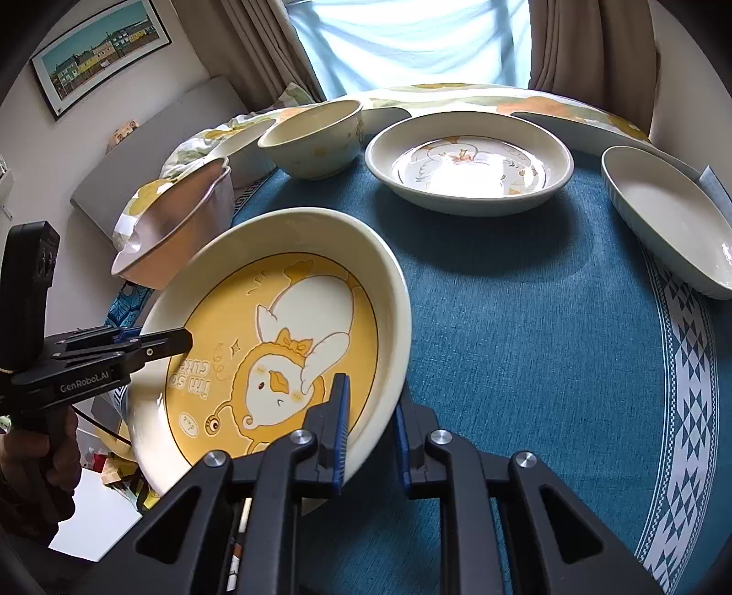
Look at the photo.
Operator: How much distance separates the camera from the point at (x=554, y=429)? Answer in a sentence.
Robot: The depth of the point at (x=554, y=429) is 3.9 inches.
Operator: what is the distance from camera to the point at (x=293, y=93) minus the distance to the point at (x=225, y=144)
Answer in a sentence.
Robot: The camera's distance to the point at (x=293, y=93) is greater than its distance to the point at (x=225, y=144) by 34.0 inches.
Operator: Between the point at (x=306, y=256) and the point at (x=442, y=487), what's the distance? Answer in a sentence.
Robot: The point at (x=306, y=256) and the point at (x=442, y=487) sit about 6.2 inches from each other.
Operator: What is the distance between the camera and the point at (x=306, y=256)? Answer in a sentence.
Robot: The camera sees the point at (x=306, y=256) at a depth of 7.1 inches.
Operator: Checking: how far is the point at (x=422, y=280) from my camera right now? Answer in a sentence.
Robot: The distance from the camera to the point at (x=422, y=280) is 6.4 inches.
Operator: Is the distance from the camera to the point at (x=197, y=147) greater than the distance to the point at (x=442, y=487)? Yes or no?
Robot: yes
